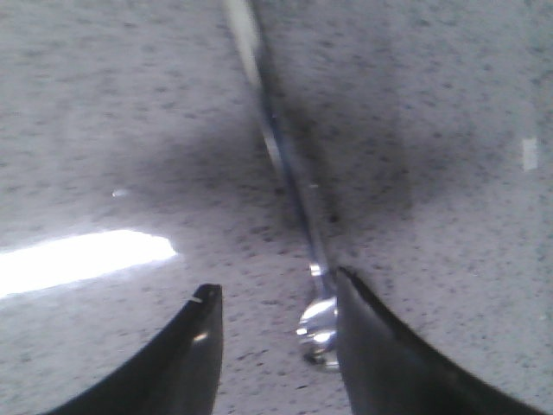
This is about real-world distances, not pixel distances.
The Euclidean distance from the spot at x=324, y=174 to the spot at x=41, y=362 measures 141 mm.
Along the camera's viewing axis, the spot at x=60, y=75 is 158 mm out.
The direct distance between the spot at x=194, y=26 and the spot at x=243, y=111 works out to 36 mm.
